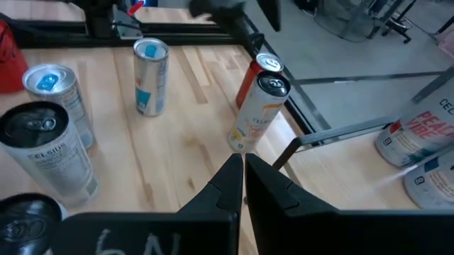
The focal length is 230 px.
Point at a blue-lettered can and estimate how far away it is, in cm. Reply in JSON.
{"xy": [150, 47], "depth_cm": 35.1}
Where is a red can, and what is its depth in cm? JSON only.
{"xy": [267, 62], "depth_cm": 42.6}
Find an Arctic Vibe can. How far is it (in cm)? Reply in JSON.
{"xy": [40, 139], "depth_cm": 20.2}
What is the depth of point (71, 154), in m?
0.231
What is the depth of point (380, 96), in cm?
231.2
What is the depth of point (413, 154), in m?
0.280
